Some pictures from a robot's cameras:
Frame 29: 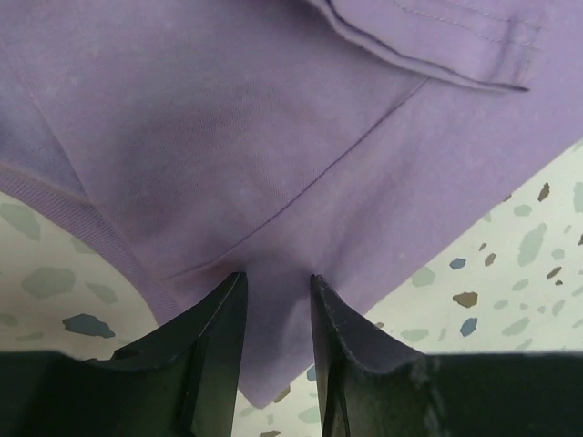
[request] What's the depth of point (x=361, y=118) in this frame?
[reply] 0.130 metres.
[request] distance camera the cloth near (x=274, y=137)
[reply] 0.129 metres.
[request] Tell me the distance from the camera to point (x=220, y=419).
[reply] 0.091 metres.
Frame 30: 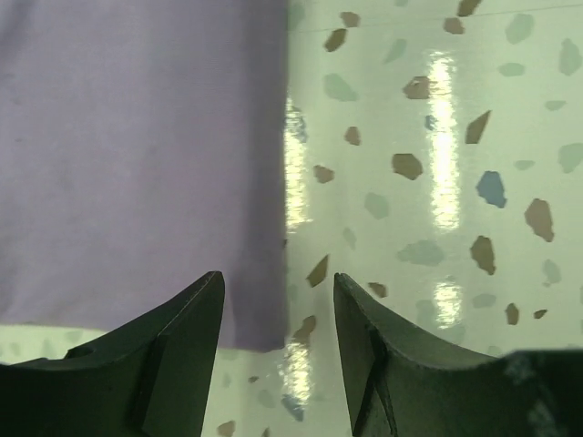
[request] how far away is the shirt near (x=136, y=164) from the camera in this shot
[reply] 0.199 metres.
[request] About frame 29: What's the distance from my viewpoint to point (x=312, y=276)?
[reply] 0.147 metres.
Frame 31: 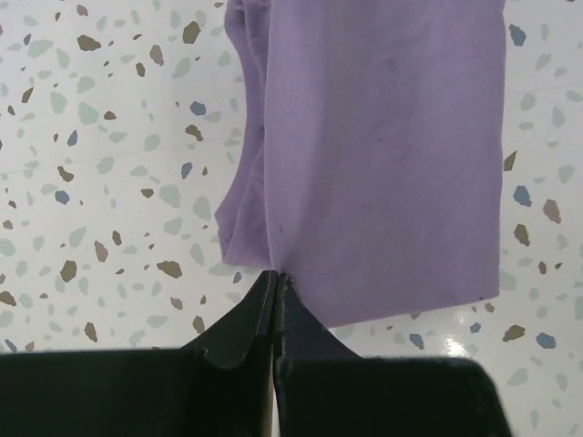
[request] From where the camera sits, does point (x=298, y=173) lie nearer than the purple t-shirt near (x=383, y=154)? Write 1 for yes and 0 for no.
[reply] 1
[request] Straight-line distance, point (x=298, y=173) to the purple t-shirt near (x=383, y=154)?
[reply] 0.125 metres.
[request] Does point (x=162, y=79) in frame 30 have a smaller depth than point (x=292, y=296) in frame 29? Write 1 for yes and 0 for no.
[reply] 0
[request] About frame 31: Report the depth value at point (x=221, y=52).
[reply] 0.321 metres.
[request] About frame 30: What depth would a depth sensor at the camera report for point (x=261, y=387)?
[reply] 0.188 metres.
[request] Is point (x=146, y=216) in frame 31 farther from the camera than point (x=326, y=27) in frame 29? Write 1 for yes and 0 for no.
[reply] 1
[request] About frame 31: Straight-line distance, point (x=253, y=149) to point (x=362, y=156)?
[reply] 0.096 metres.
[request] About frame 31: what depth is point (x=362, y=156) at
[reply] 0.285 metres.
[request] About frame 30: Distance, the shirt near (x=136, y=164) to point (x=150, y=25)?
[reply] 0.079 metres.
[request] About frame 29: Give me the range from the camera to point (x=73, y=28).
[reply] 0.105 metres.
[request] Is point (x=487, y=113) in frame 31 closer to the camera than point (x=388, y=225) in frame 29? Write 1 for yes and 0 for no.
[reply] 0
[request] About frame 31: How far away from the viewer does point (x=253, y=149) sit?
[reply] 0.313 metres.
